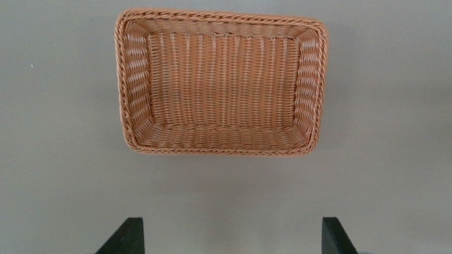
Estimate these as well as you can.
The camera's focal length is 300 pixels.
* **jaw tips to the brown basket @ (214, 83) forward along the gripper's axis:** 0.407 meters.
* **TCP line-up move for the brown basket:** Left 0.061 meters and up 0.076 meters.
